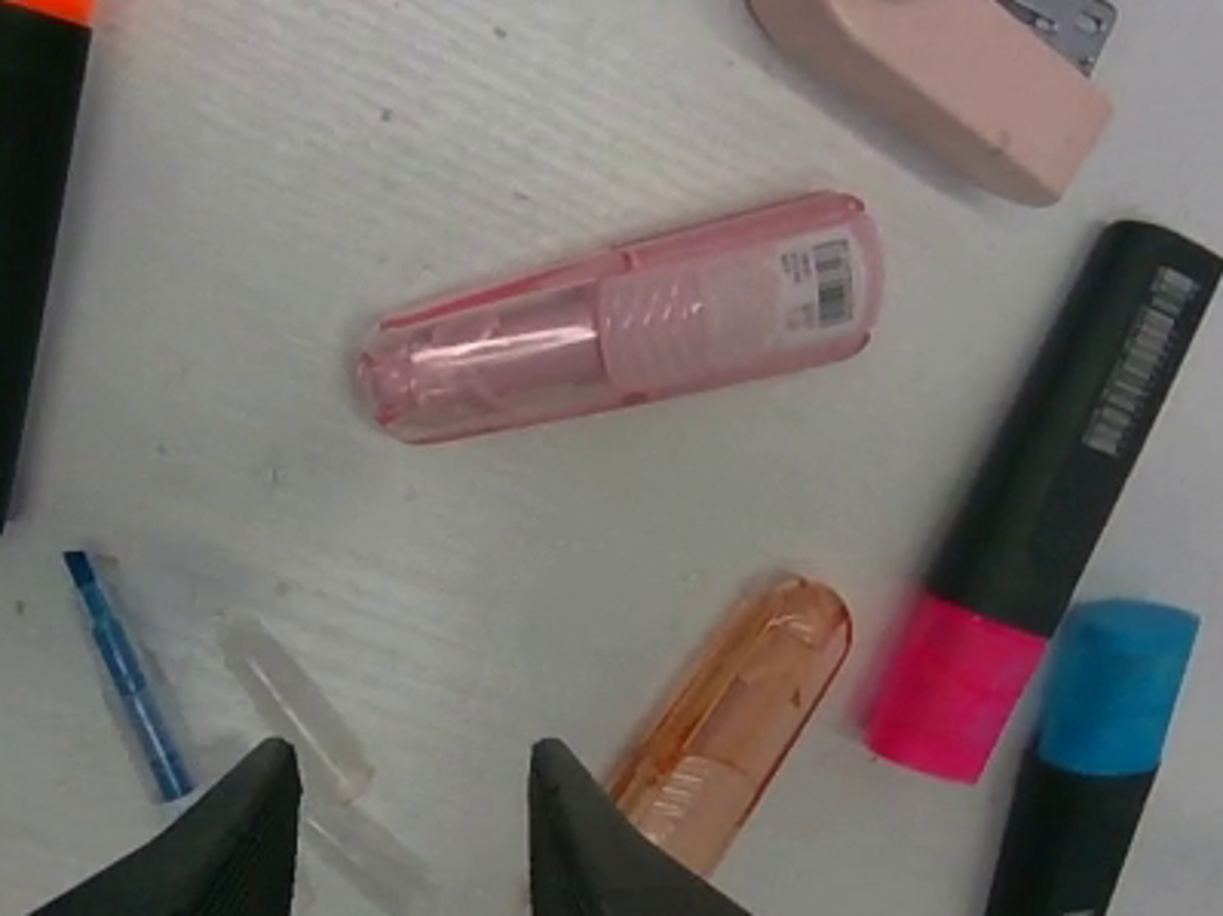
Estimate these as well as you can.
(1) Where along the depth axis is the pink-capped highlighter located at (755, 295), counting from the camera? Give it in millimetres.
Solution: About 186 millimetres
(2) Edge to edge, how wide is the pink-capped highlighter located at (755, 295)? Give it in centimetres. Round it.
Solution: About 2 centimetres
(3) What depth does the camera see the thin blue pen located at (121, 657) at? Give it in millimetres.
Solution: About 191 millimetres
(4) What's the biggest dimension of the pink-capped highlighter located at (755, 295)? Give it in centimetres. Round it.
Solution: About 8 centimetres
